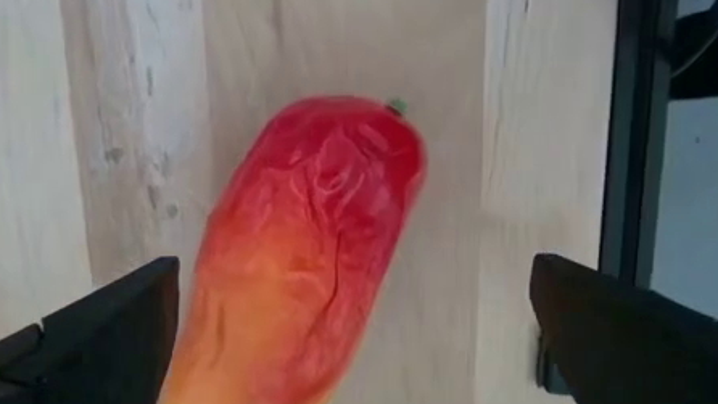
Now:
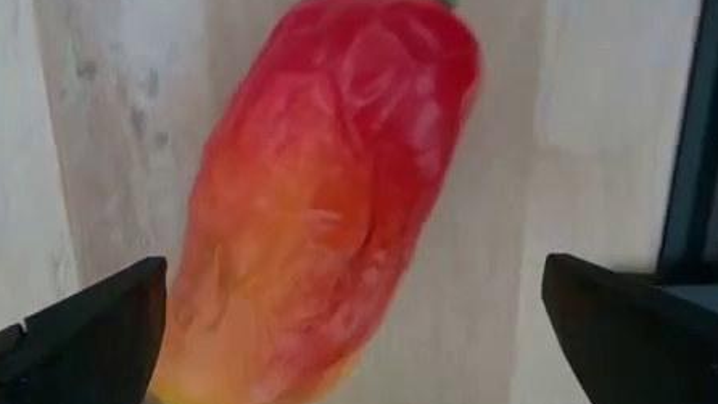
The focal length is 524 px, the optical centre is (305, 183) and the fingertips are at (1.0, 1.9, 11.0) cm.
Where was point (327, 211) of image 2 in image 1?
[303, 274]
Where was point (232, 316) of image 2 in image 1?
[227, 357]
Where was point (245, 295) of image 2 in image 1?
[237, 340]
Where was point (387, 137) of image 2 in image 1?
[348, 218]
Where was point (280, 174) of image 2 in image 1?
[265, 247]
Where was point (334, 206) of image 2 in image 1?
[307, 271]
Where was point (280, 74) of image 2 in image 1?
[266, 169]
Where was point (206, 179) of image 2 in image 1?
[208, 247]
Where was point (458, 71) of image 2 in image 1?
[402, 166]
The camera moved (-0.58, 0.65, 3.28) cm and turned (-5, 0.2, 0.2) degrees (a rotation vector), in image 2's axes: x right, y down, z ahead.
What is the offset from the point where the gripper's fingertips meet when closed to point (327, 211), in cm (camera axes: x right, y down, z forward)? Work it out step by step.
In image 1: (303, 274)
Lens distortion: small
Without the rotation = (303, 274) rotated by (5, -0.2, -0.2) degrees = (301, 227)
Parallax in x = 301 − 327 = -26 px
Pixels from centre = 301 − 305 = -4 px
Depth = (focal length × move right − pixels from centre × move ahead) ÷ parallax = (524 × (-0.58) − (-4) × 3.28) ÷ (-26) = (-303.92 − (-13.12)) ÷ (-26) = -290.8 ÷ (-26) = 11.2 cm
Right of the camera = (x − centre x) × depth ÷ focal length = (327 − 305) × 11.2 ÷ 524 = 0.5 cm
Down from the camera = (y − centre y) × depth ÷ focal length = (211 − 183) × 11.2 ÷ 524 = 0.6 cm
From the fingertips = (right, down, depth) − fingertips = (0.5, 0.6, 11.2) − (1.0, 1.9, 11.0) = (-0.5, -1.3, 0.2) cm
Between the fingers? maybe
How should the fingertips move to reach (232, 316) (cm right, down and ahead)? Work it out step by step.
In image 1: (227, 357)
Lens distortion: small
Without the rotation = (227, 357) rotated by (5, -0.2, -0.2) degrees = (228, 308)
Parallax in y = 308 − 316 = -8 px, too small to triangulate
Estimated depth ≈ 11.7 cm
Right of the camera = (x − centre x) × depth ÷ focal length = (232 − 305) × 11.7 ÷ 524 = -1.6 cm
Down from the camera = (y − centre y) × depth ÷ focal length = (316 − 183) × 11.7 ÷ 524 = 3.0 cm
From the fingertips = (right, down, depth) − fingertips = (-1.6, 3.0, 11.7) − (1.0, 1.9, 11.0) = (-2.6, 1.1, 0.7) cm
Between the fingers? maybe
